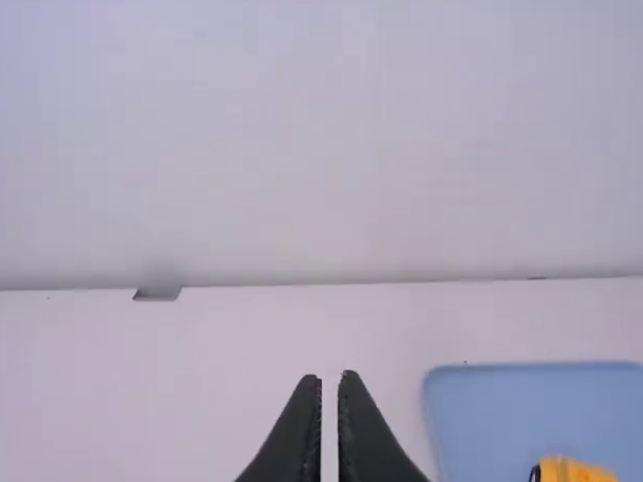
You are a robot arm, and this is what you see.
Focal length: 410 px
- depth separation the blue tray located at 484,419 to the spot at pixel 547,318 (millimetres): 138
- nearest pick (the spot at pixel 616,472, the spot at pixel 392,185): spot at pixel 616,472
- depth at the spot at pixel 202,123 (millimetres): 524
